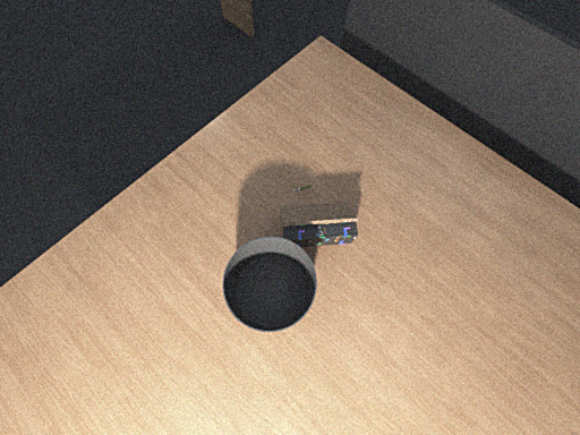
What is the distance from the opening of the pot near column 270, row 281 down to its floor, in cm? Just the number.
9.8

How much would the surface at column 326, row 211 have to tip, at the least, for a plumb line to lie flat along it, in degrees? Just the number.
43

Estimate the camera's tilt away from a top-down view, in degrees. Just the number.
21

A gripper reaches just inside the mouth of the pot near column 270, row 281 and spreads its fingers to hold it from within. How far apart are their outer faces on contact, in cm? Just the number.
14.2

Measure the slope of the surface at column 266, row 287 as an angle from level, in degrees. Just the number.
0

